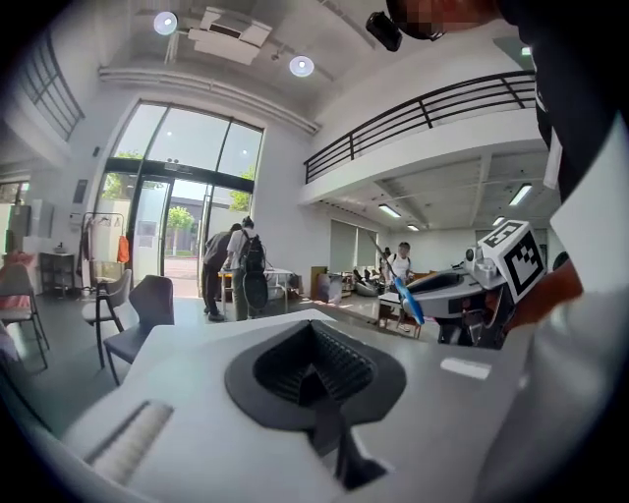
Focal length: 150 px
(1) What's the depth to pixel x=323, y=219? Use metres.
Solution: Roughly 4.44m.
(2) Compute the depth of pixel x=200, y=260 in camera coordinates. Use metres.
Solution: Roughly 2.73m.
(3) Please determine whether pixel x=346, y=151 is closer to the camera than pixel x=418, y=263.
Solution: yes
(4) Which is farther away in this picture, pixel x=374, y=131 or pixel x=331, y=264?
Solution: Pixel x=331, y=264, it's more distant.
(5) Estimate how far from the lens pixel x=302, y=164 is. Use metres.
Solution: Somewhere near 3.90m.
